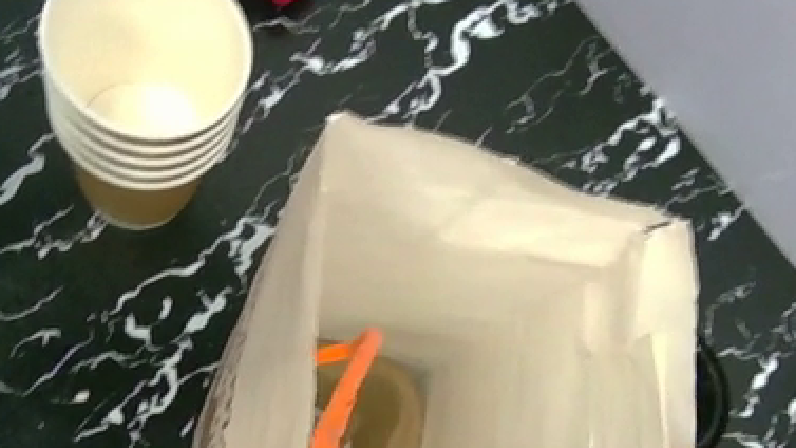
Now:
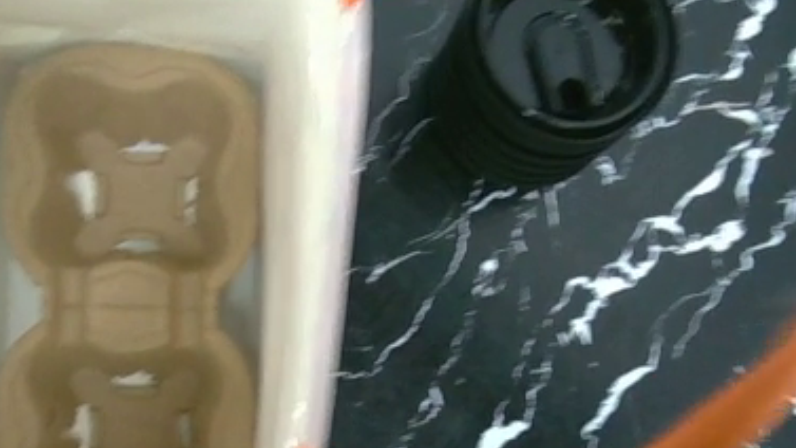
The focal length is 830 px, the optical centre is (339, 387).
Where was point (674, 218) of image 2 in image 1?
out of view
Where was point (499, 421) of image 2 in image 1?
out of view
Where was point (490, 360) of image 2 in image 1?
out of view
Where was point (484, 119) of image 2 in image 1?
hidden
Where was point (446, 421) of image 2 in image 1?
out of view
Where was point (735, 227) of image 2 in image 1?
out of view
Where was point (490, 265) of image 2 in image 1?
out of view
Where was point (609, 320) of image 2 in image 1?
out of view
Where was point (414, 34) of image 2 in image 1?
hidden
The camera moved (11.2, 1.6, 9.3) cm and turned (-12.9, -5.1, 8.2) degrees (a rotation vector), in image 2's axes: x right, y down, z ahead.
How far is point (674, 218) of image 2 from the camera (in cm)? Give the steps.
Match in image 1: out of view, so can't triangulate
Estimated depth ≈ 42.7 cm
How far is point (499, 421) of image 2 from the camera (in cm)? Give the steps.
Match in image 1: out of view, so can't triangulate
Estimated depth ≈ 41.1 cm
